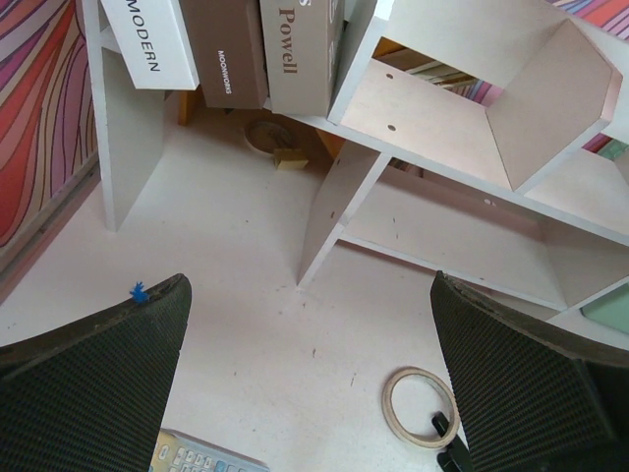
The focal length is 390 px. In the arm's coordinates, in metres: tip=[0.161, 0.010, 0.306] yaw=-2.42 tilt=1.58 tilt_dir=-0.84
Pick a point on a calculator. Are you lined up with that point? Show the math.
Calculator: at (180, 452)
Going straight down, the gripper lands at: (208, 443)
Gap right in the image ≈ -0.024 m
Gap up in the image ≈ -0.009 m
Image right, in the arm's axes = (cos(yaw), sin(yaw)) = (cos(-2.42), sin(-2.42)) = (-0.751, -0.661)
Image up, in the arm's axes = (-sin(yaw), cos(yaw)) = (0.661, -0.751)
Move = gap right × image right + gap up × image up = -0.024 × (-0.751, -0.661) + (-0.009) × (0.661, -0.751) = (0.012, 0.023) m
Target = tip + move = (0.161, 0.010) + (0.012, 0.023) = (0.173, 0.033) m
Distance to move = √(0.012² + 0.023²) = 0.026 m
Lined up (within 0.02 m)? 0.026 ≥ 0.02, so no
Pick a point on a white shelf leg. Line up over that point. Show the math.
White shelf leg: at (355, 172)
Going straight down, the gripper lands at: (208, 443)
Gap right in the image ≈ 0.089 m
Gap up in the image ≈ 0.230 m
Image right, in the arm's axes = (cos(yaw), sin(yaw)) = (cos(-2.42), sin(-2.42)) = (-0.751, -0.661)
Image up, in the arm's axes = (-sin(yaw), cos(yaw)) = (0.661, -0.751)
Move = gap right × image right + gap up × image up = 0.089 × (-0.751, -0.661) + 0.230 × (0.661, -0.751) = (0.085, -0.232) m
Target = tip + move = (0.161, 0.010) + (0.085, -0.232) = (0.246, -0.222) m
Distance to move = √(0.085² + (-0.232)²) = 0.247 m
Already lined up (within 0.02 m)? 0.247 ≥ 0.02, so no
